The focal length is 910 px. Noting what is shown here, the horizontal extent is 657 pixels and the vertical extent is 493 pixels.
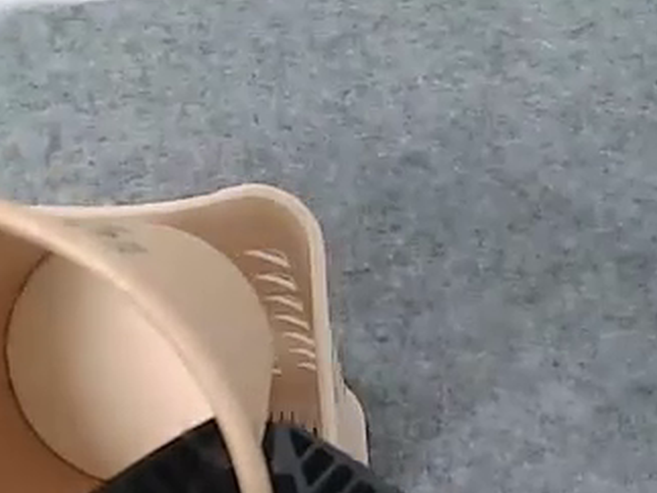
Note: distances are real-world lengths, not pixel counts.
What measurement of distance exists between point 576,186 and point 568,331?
0.062 m

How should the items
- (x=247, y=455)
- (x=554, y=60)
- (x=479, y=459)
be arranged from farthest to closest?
(x=554, y=60) → (x=479, y=459) → (x=247, y=455)

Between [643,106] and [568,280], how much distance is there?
85mm

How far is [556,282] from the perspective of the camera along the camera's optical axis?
1.165ft

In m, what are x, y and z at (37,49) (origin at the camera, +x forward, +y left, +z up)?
(0.443, 0.138, 0.093)

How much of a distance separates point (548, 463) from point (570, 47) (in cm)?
18.1

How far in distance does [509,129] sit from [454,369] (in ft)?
0.355

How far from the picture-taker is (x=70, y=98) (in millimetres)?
429

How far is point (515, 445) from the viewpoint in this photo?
1.082 feet

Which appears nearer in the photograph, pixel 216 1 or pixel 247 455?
pixel 247 455

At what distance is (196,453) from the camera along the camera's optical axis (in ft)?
0.387

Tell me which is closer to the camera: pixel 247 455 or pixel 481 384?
pixel 247 455

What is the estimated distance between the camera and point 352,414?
13.20 inches

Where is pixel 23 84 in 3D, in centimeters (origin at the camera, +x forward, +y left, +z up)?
(43.6, 14.3, 7.6)

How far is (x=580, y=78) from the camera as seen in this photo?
1.291 feet

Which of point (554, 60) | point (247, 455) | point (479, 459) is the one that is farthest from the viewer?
point (554, 60)

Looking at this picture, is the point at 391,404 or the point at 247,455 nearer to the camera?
the point at 247,455

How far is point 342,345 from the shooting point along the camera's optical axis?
1.164 ft

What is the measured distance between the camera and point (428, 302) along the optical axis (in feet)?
1.174

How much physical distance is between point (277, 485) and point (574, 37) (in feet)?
1.082

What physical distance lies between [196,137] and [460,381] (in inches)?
6.34

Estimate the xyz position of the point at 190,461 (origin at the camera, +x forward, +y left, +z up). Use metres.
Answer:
(0.117, 0.018, -0.028)

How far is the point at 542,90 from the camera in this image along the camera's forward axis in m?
0.393
